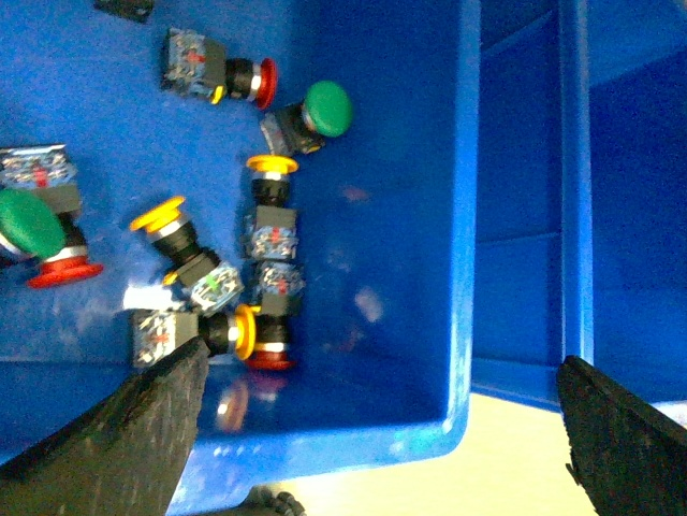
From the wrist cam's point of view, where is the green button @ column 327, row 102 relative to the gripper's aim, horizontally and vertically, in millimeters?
19 millimeters to the left / 18 millimeters up
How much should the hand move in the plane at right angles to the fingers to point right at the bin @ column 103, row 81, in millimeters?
172 millimeters to the left / 33 millimeters up
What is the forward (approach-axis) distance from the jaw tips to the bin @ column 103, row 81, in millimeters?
237 millimeters
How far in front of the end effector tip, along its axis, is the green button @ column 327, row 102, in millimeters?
239 millimeters
